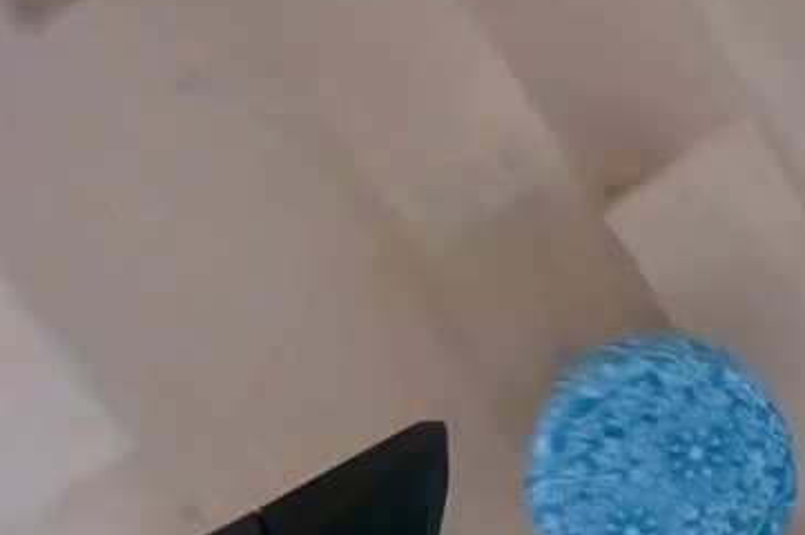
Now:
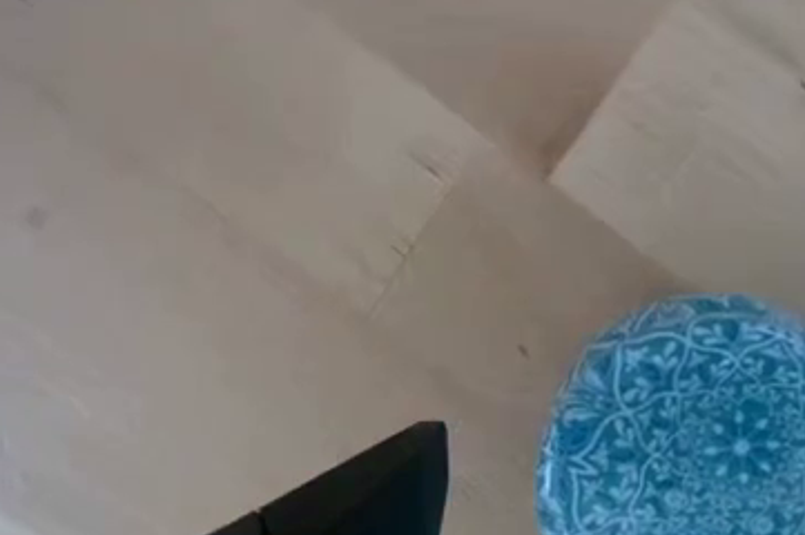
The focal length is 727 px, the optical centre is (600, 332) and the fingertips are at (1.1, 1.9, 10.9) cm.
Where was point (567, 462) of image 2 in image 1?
[568, 424]
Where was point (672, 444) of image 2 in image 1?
[648, 435]
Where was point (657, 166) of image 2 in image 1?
[689, 235]
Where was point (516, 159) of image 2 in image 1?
[585, 190]
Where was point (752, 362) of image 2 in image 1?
[724, 396]
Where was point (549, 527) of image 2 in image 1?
[537, 467]
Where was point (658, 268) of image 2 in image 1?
[659, 306]
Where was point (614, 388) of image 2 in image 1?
[622, 382]
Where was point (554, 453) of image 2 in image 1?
[560, 414]
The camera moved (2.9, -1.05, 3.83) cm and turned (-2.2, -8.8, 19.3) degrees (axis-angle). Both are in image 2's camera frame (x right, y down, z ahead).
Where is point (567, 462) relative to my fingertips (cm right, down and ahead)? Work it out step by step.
In image 1: (568, 424)
Lens distortion: small
With the camera's turn undone = (568, 424) rotated by (2.2, 8.8, -19.3) degrees = (706, 384)
Shift in x = 706 - 567 = 139 px
Pixels from centre = 706 - 600 = 106 px
Depth = (focal length · move right - pixels from centre · move ahead) / shift = (727 · 2.9 - 106 · 3.83) / 139 = (2108.3 - 405.98) / 139 = 1702.32 / 139 = 12.2 cm
Right of the camera = (x - centre x) · depth / focal length = (567 - 600) · 12.2 / 727 = -0.6 cm
Down from the camera = (y - centre y) · depth / focal length = (462 - 332) · 12.2 / 727 = 2.2 cm
Offset = (right, down, depth) - fingertips = (-0.6, 2.2, 12.2) - (1.1, 1.9, 10.9) = (-1.7, 0.3, 1.3) cm
Between the fingers? maybe
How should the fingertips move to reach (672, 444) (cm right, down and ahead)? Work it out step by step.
In image 1: (648, 435)
Lens distortion: small
With the camera's turn undone = (648, 435) rotated by (2.2, 8.8, -19.3) degrees = (787, 368)
Shift in x = 787 - 672 = 115 px
Pixels from centre = 787 - 600 = 187 px
Depth = (focal length · move right - pixels from centre · move ahead) / shift = (727 · 2.9 - 187 · 3.83) / 115 = (2108.3 - 716.21) / 115 = 1392.09 / 115 = 12.1 cm
Right of the camera = (x - centre x) · depth / focal length = (672 - 600) · 12.1 / 727 = 1.2 cm
Down from the camera = (y - centre y) · depth / focal length = (444 - 332) · 12.1 / 727 = 1.9 cm
Offset = (right, down, depth) - fingertips = (1.2, 1.9, 12.1) - (1.1, 1.9, 10.9) = (0.1, 0.0, 1.2) cm
Between the fingers? maybe
